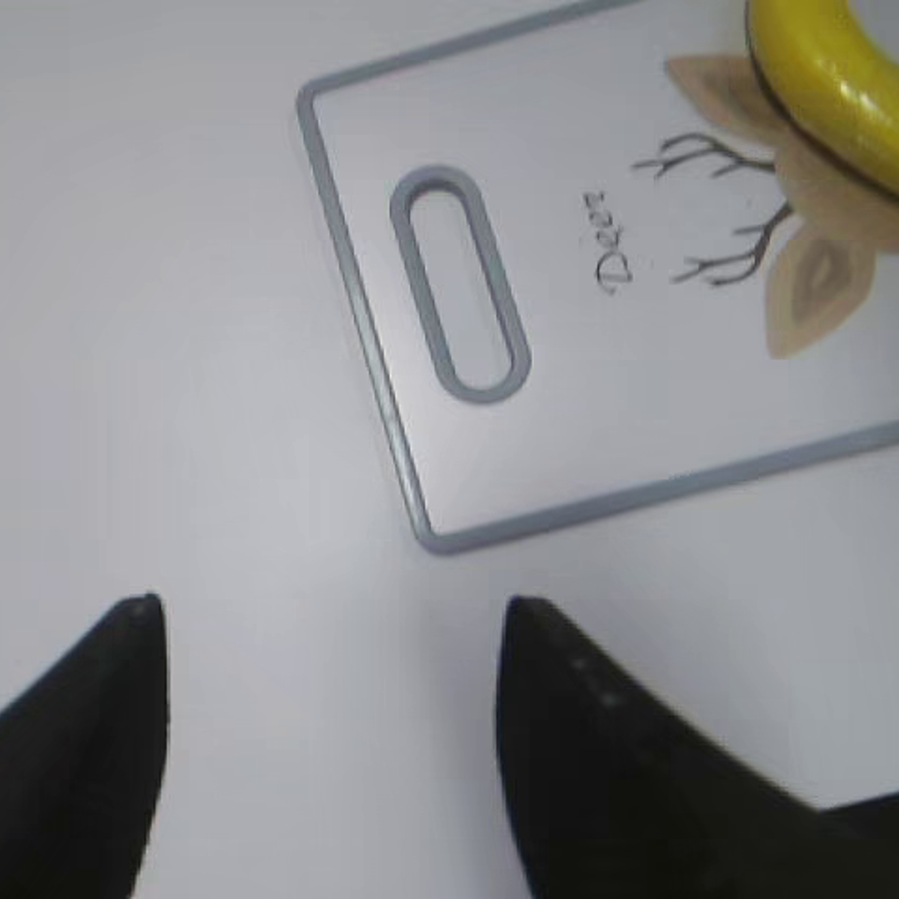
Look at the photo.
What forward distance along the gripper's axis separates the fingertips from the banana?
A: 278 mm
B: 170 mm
A
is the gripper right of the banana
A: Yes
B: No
B
